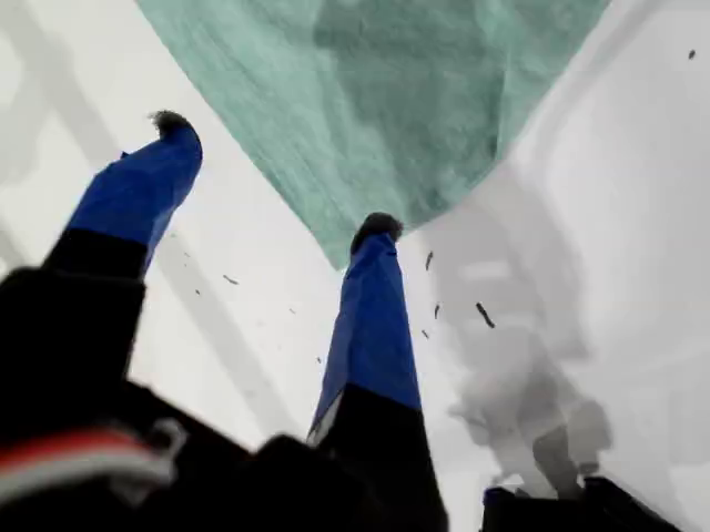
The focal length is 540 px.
Length of the straight line joining the surface at <587, 336> and the surface at <642, 150>? Report lengths in centimeters.
9.1

The surface at <152, 379> is how far from the camera? Report lengths in centimeters.
41.2

Next, the distance between the surface at <519, 343> and the surface at <43, 190>. Report lengths in centimeters.
31.4

What is the distance between the camera and the surface at <642, 150>? Report lengths in centimeters.
21.8

